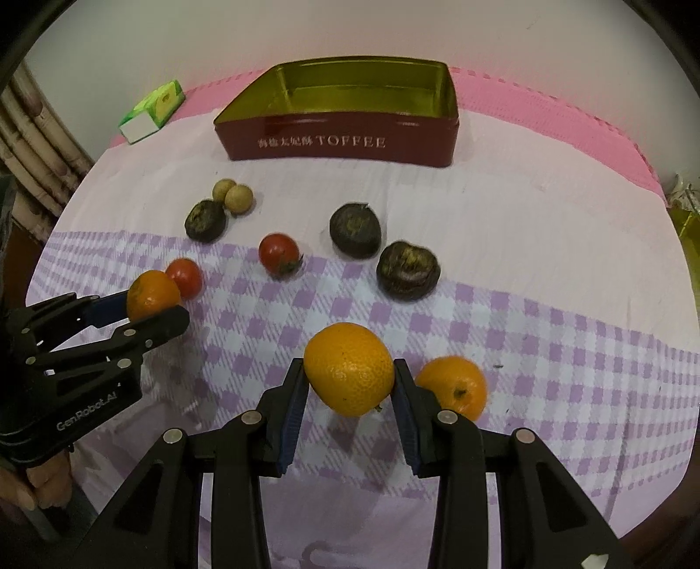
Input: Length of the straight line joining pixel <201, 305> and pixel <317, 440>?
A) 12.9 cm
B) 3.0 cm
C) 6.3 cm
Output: A) 12.9 cm
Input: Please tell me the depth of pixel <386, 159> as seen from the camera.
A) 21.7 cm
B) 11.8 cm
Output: A) 21.7 cm
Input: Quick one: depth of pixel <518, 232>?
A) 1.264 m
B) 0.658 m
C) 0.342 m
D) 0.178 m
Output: D) 0.178 m
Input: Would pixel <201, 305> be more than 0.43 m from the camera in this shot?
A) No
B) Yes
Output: A) No
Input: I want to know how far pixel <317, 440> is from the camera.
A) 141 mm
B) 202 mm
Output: A) 141 mm
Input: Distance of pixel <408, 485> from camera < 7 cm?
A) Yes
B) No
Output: B) No
